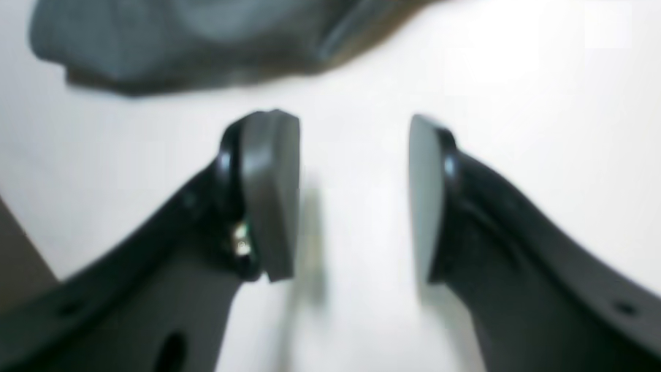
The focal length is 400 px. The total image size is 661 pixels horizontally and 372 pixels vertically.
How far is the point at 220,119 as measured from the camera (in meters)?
0.16

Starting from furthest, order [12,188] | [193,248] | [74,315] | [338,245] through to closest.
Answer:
[12,188] > [338,245] > [193,248] > [74,315]

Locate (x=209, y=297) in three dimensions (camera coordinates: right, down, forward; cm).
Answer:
(-2.4, 2.3, 8.4)

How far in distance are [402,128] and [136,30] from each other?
11.4 centimetres

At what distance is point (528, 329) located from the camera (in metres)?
0.07

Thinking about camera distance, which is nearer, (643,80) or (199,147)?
(643,80)

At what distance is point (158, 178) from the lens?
17.3 centimetres

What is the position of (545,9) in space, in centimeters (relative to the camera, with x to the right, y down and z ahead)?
(6.2, -5.1, 11.1)

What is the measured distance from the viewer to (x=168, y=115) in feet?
0.55

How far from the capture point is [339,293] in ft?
0.48

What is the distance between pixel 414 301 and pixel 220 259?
0.07m

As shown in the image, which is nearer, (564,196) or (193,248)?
(193,248)

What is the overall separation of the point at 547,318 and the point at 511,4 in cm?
9.3

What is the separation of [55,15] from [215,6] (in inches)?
3.38

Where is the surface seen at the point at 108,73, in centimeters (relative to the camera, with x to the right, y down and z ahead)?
(-9.3, -4.7, 17.2)

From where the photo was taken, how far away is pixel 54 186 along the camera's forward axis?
7.78 inches

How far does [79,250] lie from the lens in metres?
0.19

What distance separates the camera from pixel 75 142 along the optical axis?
19.0cm

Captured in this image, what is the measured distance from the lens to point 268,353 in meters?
0.16

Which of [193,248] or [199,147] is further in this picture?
[199,147]

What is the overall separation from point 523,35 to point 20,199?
0.24 m

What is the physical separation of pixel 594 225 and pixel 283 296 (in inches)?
4.23

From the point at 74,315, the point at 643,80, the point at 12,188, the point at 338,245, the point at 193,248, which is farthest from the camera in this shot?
the point at 12,188
